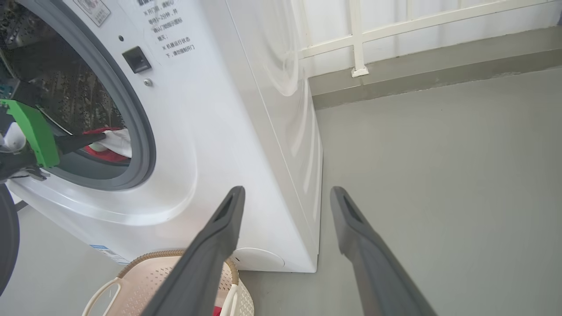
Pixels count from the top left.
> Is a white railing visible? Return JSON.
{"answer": true}
